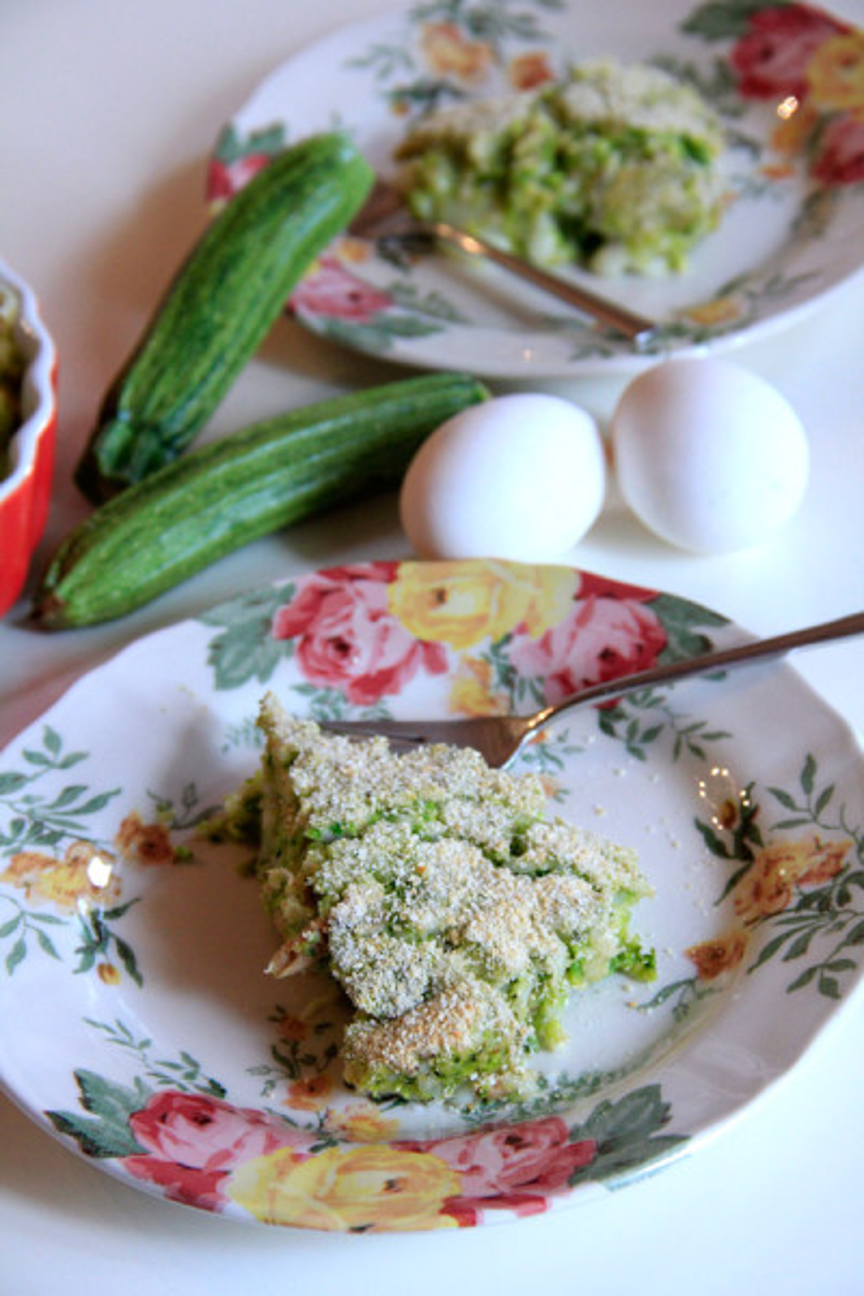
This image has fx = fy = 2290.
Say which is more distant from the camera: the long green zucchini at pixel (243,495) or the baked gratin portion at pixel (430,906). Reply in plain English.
Comparing the baked gratin portion at pixel (430,906) and the long green zucchini at pixel (243,495), the more distant object is the long green zucchini.

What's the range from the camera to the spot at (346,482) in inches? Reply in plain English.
The spot at (346,482) has a depth from the camera of 25.2 in.

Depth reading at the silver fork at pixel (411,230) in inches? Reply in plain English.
From where the picture was taken, the silver fork at pixel (411,230) is about 29.3 in away.

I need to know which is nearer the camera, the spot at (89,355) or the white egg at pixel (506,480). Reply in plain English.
Looking at the spot at (89,355) and the white egg at pixel (506,480), what sits nearer the lens is the white egg at pixel (506,480).

